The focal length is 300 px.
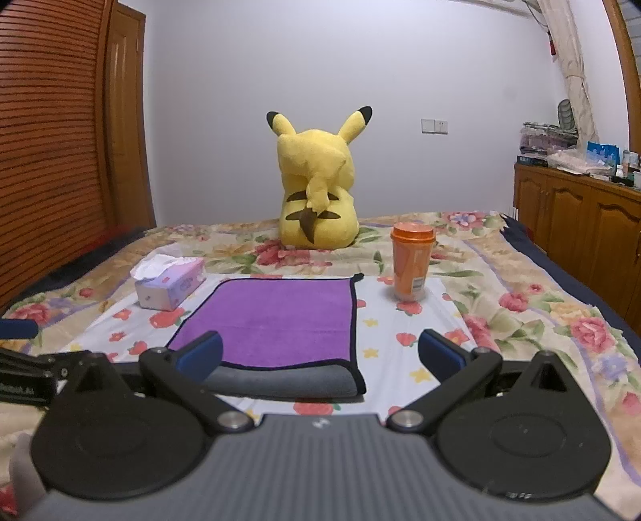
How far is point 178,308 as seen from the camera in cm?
53.2

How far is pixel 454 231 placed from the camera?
3.199 ft

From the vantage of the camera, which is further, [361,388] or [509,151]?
[509,151]

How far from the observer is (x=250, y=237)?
103.6 centimetres

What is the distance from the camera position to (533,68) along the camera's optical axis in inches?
51.99

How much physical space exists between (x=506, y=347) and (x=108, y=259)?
1.057 m

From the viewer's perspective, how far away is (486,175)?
1683 mm

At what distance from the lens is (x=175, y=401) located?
0.211 feet

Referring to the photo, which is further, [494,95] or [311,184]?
[494,95]

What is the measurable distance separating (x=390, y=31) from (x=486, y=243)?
4.900 ft

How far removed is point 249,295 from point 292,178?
416 millimetres

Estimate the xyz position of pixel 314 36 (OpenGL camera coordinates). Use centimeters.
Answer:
(-5.3, 142.1, -145.8)

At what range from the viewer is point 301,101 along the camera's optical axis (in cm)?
163.0

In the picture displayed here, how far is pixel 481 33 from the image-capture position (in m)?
1.308

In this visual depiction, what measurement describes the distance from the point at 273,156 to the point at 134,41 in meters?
1.466

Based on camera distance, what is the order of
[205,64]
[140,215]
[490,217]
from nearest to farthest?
[490,217] → [205,64] → [140,215]

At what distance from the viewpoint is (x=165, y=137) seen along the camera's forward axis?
175.5cm

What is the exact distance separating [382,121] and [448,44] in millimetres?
740

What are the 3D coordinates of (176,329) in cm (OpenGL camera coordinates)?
(-25.4, -11.4, -46.2)

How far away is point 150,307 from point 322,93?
1597mm

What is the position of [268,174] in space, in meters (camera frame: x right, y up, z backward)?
(-0.349, 0.566, -1.820)

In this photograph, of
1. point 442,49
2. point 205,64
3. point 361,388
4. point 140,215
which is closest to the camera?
point 361,388

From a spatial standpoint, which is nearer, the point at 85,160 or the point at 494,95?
the point at 85,160
